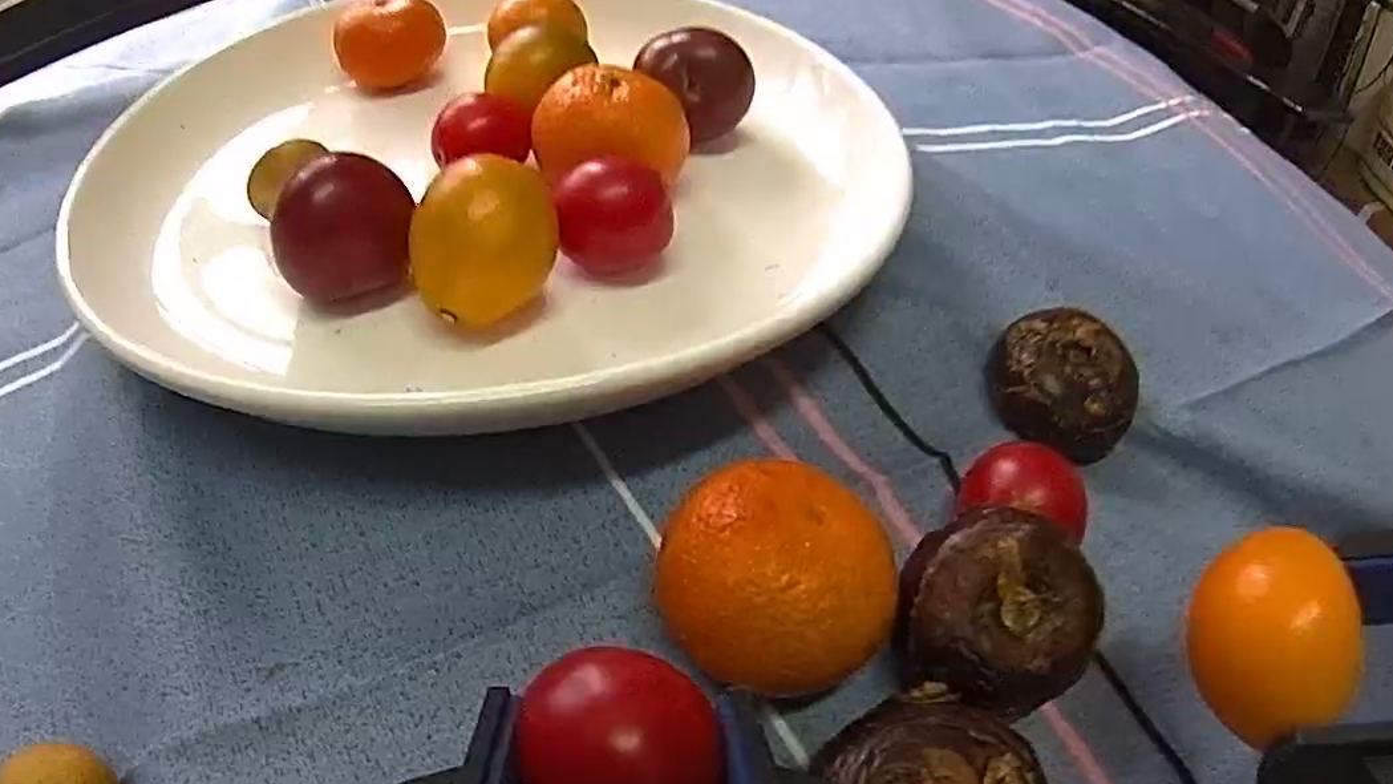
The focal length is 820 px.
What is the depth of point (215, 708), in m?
0.140
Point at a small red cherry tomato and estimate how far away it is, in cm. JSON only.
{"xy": [1021, 475], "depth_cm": 15.5}
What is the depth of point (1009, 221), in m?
0.248
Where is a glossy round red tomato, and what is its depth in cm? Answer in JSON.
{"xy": [615, 732], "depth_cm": 10.4}
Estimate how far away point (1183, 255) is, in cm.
25.2
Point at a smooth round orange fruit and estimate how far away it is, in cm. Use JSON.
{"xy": [777, 577], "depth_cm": 12.8}
